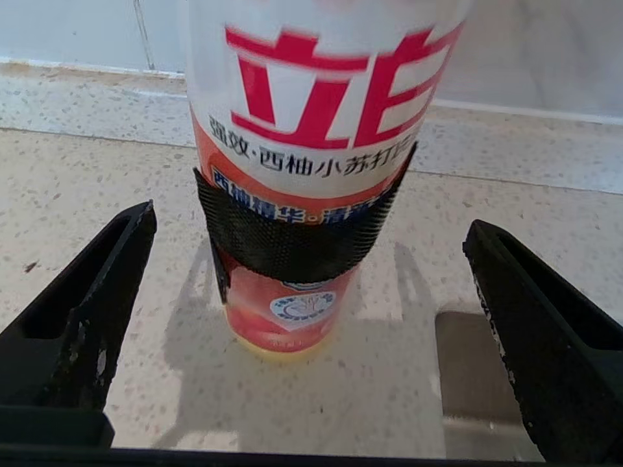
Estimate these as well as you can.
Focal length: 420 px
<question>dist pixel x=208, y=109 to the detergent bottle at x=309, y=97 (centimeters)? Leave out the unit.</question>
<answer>2.5</answer>
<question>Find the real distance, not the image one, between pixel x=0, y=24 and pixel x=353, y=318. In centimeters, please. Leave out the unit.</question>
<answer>28.2</answer>
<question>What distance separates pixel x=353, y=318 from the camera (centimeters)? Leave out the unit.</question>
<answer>22.0</answer>
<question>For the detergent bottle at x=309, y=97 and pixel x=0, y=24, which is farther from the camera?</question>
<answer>pixel x=0, y=24</answer>
